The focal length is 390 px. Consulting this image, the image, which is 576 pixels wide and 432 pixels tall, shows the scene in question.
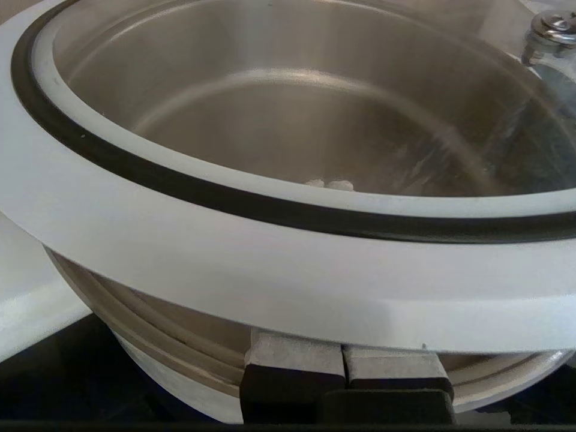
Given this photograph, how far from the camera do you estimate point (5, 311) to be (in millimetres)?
156

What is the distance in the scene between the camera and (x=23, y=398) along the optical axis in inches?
8.44

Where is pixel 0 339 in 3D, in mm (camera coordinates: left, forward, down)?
(114, 154, 49)

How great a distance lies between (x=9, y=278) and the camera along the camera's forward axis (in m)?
0.160

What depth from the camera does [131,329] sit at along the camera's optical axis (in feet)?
0.420

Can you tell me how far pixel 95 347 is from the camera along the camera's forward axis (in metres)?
0.235

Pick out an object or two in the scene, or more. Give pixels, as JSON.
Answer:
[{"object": "lid", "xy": [195, 252]}]

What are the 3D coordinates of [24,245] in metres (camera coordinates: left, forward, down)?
(0.113, 0.169, 0.013)

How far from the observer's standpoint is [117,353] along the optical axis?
0.236 meters

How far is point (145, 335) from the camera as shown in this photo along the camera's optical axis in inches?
5.02

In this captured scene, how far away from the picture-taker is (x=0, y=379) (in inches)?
8.56
